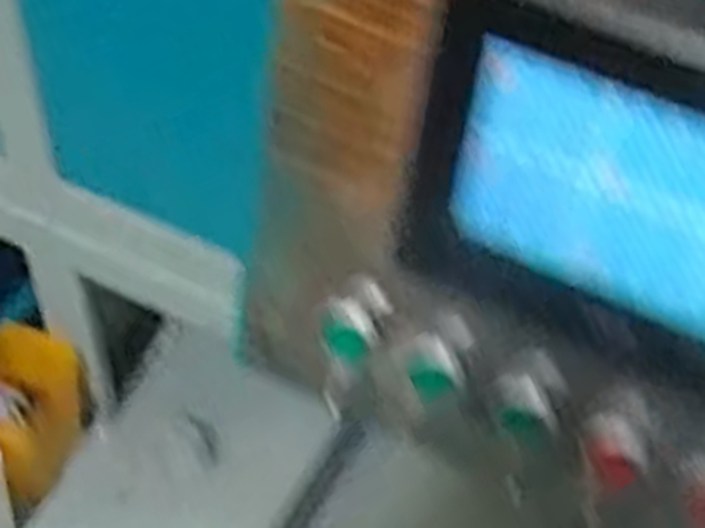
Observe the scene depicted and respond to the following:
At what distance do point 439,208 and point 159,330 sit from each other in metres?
0.503

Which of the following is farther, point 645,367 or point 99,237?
point 99,237

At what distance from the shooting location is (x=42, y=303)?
2.809 ft

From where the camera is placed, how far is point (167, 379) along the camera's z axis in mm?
946

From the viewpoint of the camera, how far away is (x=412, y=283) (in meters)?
0.549

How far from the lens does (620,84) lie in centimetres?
45.1

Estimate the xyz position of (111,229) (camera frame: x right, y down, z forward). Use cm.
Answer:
(-13.8, -2.0, 73.0)

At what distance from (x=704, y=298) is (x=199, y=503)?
0.497 meters

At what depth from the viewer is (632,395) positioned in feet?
1.744

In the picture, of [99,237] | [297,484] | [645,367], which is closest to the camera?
[645,367]

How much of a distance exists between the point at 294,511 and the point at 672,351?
0.397 meters

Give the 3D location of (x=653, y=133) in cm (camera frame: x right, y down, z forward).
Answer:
(11.1, -4.8, 45.6)

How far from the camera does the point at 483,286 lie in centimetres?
53.1

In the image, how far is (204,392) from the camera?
92.6 cm

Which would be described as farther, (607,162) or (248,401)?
(248,401)

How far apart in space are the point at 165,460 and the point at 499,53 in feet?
1.773

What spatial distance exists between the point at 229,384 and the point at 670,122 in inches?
21.00

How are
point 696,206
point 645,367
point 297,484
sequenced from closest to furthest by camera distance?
point 696,206 → point 645,367 → point 297,484

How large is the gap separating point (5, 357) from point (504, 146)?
492 mm

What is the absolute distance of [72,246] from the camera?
2.494 feet

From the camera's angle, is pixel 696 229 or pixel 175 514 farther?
pixel 175 514

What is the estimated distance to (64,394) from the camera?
34.46 inches

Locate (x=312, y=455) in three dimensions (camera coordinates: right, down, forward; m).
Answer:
(-0.027, 0.131, 0.853)
